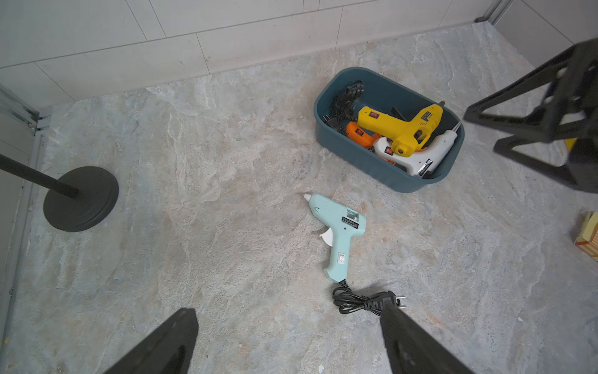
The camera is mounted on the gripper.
Identify whichever of the point at [110, 181] and the point at [62, 288] lies farther from the camera.
A: the point at [62, 288]
B: the point at [110, 181]
Answer:
B
camera to the point at [139, 222] distance pls
A: 64.7 centimeters
B: 119.8 centimeters
C: 35.0 centimeters
Answer:
C
Is the point at [88, 46] or is the point at [282, 264] the farther one from the camera?
A: the point at [282, 264]
B: the point at [88, 46]
Answer:
B
i need the depth for the point at [258, 273]
A: 15.0 centimeters
B: 32.2 centimeters
Answer:
B
Camera distance of the point at [365, 226]?
A: 13.9 centimeters
B: 22.1 centimeters
C: 35.2 centimeters
D: 8.7 centimeters
Answer:
C
